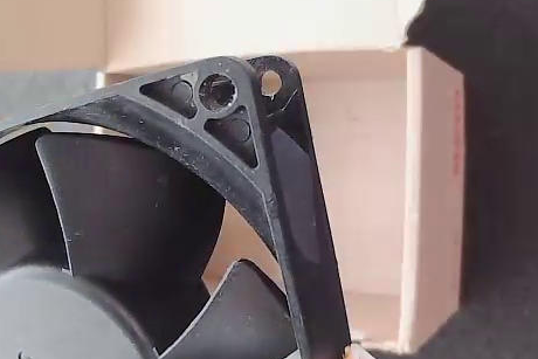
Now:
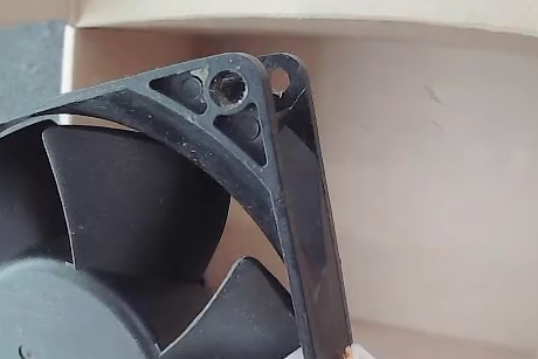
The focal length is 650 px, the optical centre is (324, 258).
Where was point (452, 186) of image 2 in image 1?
[372, 179]
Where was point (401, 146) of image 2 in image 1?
[336, 154]
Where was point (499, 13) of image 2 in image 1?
[353, 37]
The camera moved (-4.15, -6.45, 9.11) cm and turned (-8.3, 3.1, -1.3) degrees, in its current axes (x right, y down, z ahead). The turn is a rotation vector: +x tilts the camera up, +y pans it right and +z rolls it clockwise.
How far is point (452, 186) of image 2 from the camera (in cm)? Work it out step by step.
Match in image 1: (372, 179)
Lens distortion: small
With the camera's turn undone = (372, 179) rotated by (8.3, -3.1, 1.3) degrees = (340, 82)
Parallax in x = 340 - 452 = -112 px
Pixels from centre = 340 - 324 = 16 px
Depth = (focal length × move right - pixels from centre × move ahead) / parallax = (650 × (-4.15) - 16 × 9.11) / (-112) = (-2697.5 - 145.76) / (-112) = -2843.26 / (-112) = 25.4 cm
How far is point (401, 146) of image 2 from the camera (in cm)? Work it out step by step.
Match in image 1: (336, 154)
Lens distortion: small
With the camera's turn undone = (336, 154) rotated by (8.3, -3.1, 1.3) degrees = (304, 54)
Parallax in x = 304 - 401 = -97 px
Pixels from centre = 304 - 324 = -20 px
Depth = (focal length × move right - pixels from centre × move ahead) / parallax = (650 × (-4.15) - (-20) × 9.11) / (-97) = (-2697.5 - (-182.2)) / (-97) = -2515.3 / (-97) = 25.9 cm
